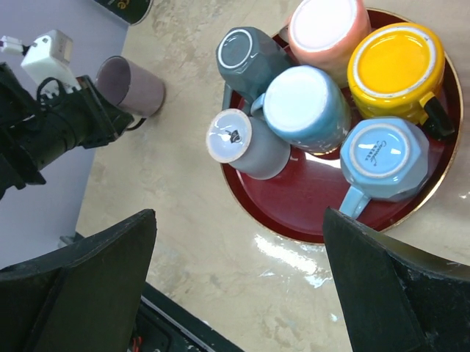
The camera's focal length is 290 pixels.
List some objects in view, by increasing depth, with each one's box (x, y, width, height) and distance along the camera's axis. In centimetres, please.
1. light blue mug: [339, 117, 90, 102]; 24.1 cm
2. yellow mug: [347, 23, 108, 116]; 26.4 cm
3. pink mug: [288, 0, 83, 88]; 30.0 cm
4. light blue mug: [250, 65, 101, 90]; 30.5 cm
5. dark gray mug: [215, 27, 80, 77]; 32.1 cm
6. red round tray: [222, 9, 241, 234]; 39.6 cm

